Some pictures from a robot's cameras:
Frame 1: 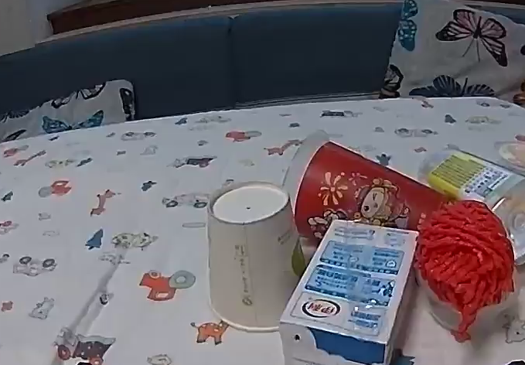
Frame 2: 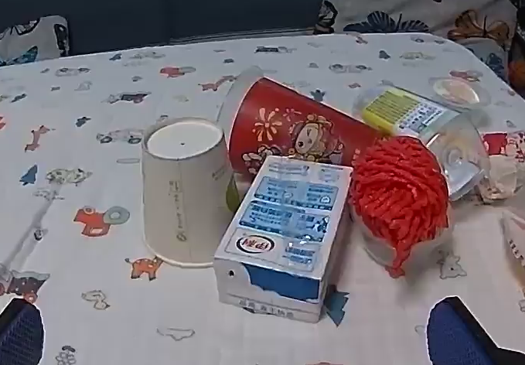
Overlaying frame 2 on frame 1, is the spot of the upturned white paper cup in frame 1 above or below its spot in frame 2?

below

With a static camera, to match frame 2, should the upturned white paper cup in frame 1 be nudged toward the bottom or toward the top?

toward the top

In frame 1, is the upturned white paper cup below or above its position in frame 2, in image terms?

below

